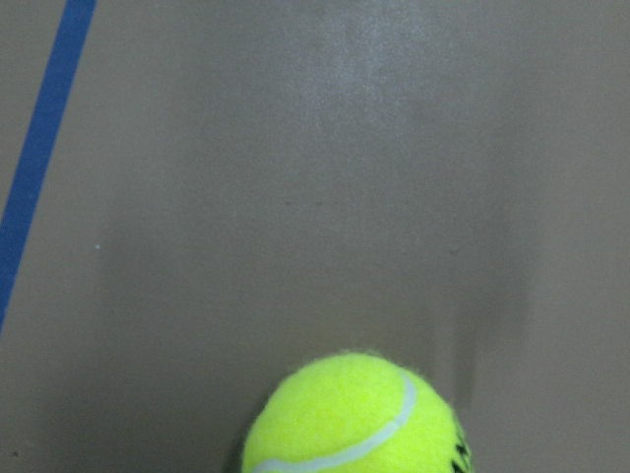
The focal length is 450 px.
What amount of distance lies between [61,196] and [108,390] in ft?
0.236

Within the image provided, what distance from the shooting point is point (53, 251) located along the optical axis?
16.2 cm

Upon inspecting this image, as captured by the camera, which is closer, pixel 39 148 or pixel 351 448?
pixel 351 448

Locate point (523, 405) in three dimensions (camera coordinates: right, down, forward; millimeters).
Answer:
(82, 67, 179)

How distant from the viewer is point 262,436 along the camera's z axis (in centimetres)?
12.6

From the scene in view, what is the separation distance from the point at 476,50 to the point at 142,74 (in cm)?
12.7

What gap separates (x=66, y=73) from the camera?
0.532ft

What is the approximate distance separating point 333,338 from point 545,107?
0.123 m

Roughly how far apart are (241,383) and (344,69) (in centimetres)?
12.4

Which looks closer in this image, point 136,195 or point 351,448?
point 351,448

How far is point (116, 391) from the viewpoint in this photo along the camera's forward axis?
0.541ft

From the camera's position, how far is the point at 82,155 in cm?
16.3

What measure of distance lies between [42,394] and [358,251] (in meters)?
0.126

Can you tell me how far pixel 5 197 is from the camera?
16.1cm

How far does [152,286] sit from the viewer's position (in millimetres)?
166

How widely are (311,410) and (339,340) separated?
0.052 meters

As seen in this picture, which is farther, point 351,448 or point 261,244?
point 261,244

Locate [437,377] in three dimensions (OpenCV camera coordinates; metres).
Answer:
(0.047, 0.055, 0.176)

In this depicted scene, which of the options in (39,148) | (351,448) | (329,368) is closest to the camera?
(351,448)

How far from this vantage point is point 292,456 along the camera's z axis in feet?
0.377

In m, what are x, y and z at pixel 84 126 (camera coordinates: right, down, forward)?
(-0.083, -0.039, 0.163)

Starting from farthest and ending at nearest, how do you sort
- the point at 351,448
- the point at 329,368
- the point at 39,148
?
the point at 39,148 > the point at 329,368 > the point at 351,448

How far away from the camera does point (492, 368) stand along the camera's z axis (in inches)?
7.00
